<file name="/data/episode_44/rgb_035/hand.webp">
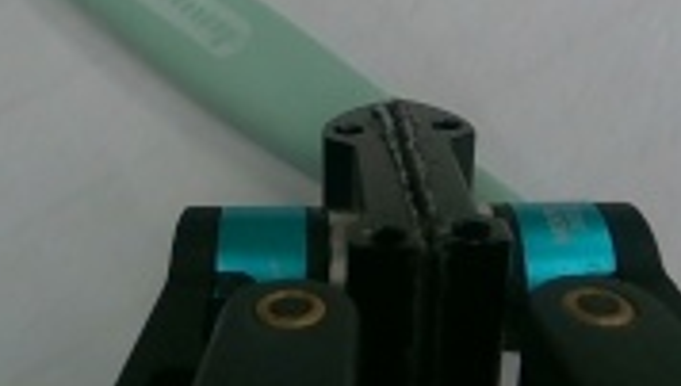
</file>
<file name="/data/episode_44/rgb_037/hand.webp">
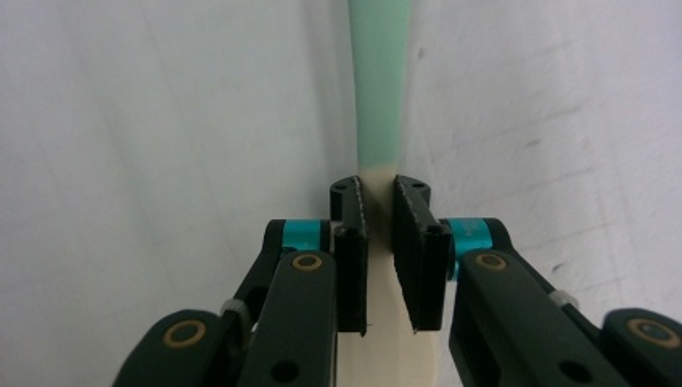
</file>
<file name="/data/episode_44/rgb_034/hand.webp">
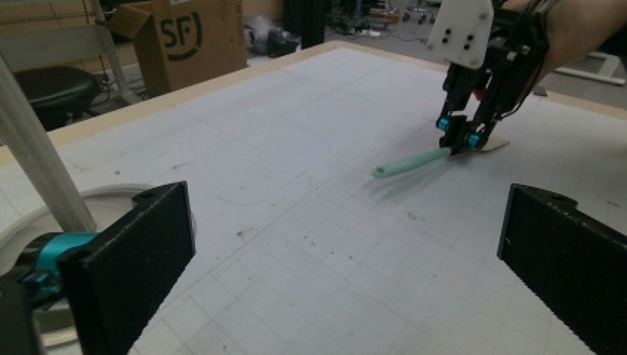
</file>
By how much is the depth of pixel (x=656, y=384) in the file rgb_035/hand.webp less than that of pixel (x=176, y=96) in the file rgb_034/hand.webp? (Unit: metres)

0.420 meters

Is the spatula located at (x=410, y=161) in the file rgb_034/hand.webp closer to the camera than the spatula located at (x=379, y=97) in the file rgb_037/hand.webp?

no

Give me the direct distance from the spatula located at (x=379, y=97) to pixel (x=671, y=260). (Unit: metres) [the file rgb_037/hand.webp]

0.106 meters

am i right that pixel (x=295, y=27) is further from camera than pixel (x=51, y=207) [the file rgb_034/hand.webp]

yes

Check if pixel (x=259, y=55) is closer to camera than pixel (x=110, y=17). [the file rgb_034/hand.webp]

no

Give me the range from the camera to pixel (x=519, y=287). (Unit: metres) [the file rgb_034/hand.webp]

0.223 meters

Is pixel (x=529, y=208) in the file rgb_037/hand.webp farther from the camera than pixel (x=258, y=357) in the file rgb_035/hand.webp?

yes

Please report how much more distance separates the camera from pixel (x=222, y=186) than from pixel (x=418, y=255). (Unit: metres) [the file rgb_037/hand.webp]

0.036 meters

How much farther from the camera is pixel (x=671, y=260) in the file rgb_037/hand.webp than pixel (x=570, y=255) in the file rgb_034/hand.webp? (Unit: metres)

0.038 meters

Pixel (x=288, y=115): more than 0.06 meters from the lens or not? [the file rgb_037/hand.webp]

yes

